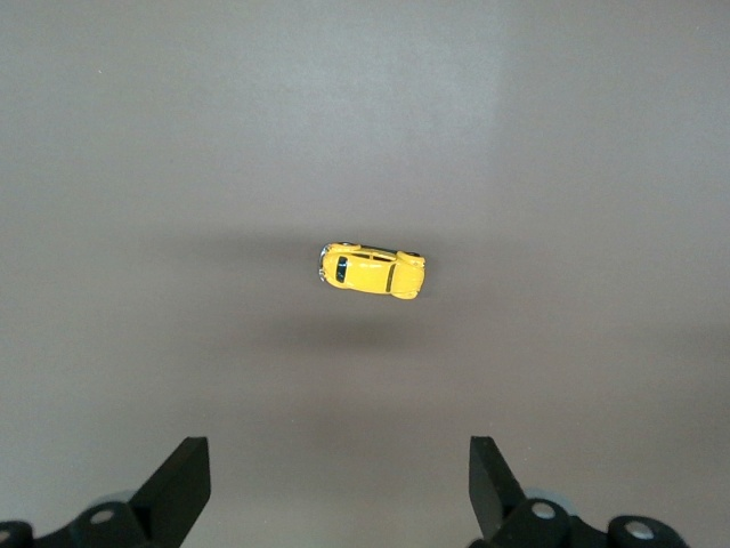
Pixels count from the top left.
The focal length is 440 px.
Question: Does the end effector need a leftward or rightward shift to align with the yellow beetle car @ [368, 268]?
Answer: I'd say right.

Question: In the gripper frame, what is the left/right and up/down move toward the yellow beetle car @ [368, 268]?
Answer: It's 10mm to the right and 48mm up in the gripper's frame.

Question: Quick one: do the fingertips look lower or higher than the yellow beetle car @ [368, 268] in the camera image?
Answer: The fingertips are lower in the camera image.

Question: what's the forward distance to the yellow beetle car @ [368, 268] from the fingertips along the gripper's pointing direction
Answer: The yellow beetle car @ [368, 268]: 280mm.

